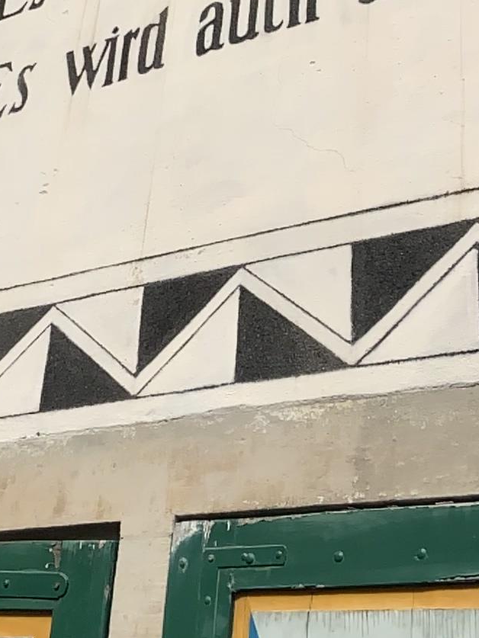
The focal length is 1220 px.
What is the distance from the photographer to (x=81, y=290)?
7.12 feet

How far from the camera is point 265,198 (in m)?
2.01

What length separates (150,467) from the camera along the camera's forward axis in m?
1.95

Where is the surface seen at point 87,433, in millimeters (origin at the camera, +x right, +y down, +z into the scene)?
(-248, 184, 2047)

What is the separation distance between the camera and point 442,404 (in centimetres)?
171

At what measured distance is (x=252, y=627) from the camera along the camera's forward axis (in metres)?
1.76

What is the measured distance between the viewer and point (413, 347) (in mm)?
1761

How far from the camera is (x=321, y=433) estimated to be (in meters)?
1.80

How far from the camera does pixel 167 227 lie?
211cm

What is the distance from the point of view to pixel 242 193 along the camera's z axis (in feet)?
6.71
